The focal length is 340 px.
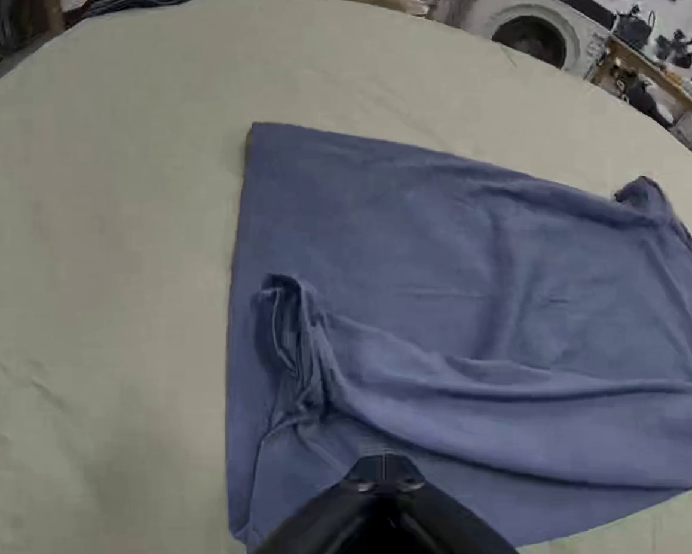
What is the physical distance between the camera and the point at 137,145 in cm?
27.4

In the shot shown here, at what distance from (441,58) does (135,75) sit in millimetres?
485

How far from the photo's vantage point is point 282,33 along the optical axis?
0.457m

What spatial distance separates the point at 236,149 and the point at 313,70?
0.620ft

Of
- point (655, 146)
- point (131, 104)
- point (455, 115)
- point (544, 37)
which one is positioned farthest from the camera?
point (544, 37)

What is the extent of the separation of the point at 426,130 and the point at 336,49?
22.9 centimetres

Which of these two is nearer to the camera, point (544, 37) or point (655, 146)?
point (655, 146)

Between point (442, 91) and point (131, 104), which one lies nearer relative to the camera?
point (131, 104)

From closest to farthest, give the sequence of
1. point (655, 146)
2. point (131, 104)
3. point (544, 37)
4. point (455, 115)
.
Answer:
point (131, 104), point (455, 115), point (655, 146), point (544, 37)

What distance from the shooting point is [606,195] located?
377 millimetres

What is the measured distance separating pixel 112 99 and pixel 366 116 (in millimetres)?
295

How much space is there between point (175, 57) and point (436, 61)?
0.408m

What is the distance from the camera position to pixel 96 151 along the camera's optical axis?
26.2 cm

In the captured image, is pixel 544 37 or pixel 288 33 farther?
pixel 544 37

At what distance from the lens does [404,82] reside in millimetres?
416

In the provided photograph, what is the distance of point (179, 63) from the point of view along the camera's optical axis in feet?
1.183

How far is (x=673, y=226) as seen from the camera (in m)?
0.389

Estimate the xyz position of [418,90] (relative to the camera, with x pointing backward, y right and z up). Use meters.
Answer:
(-0.408, 0.090, 0.251)

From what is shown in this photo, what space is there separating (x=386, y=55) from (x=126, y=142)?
0.395 meters

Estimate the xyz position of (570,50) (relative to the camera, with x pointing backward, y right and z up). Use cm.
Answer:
(-106.3, 94.2, 103.0)

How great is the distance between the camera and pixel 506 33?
3.629 ft

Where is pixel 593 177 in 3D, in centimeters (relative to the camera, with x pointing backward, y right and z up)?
(-39.6, 35.4, 15.5)

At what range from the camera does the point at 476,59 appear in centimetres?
56.6
